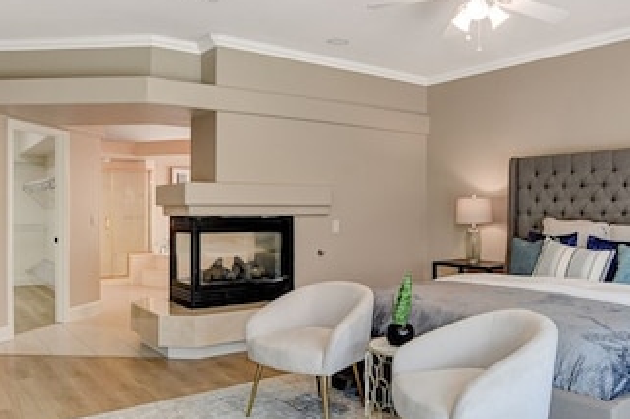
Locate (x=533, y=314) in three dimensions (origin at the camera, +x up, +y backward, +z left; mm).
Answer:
(-502, -2702, -1047)

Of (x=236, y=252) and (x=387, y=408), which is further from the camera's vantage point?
(x=236, y=252)

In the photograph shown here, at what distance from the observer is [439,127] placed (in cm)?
652

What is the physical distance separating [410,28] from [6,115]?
12.8 feet

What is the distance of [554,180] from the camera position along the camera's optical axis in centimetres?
509

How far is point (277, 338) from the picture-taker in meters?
3.58

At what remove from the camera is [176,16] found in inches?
189

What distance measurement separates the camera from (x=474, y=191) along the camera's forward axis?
6.11 meters

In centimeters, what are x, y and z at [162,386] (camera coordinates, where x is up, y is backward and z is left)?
(-129, -442, 107)

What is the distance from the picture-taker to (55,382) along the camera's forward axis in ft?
15.1

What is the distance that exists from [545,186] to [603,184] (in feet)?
1.86

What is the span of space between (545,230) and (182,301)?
129 inches

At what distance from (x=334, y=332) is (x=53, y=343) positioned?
3.63 metres

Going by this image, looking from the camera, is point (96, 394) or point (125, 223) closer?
point (96, 394)

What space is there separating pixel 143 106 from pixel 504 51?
3.35 metres

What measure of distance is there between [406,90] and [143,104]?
282 centimetres

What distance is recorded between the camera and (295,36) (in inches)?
205

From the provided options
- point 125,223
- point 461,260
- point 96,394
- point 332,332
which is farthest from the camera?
point 125,223

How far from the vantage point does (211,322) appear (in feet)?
16.7

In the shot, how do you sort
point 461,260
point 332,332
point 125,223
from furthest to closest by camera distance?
point 125,223, point 461,260, point 332,332

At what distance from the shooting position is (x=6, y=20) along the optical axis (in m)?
5.01

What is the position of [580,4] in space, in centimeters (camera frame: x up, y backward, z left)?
(151, -415, -196)

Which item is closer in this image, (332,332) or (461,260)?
(332,332)
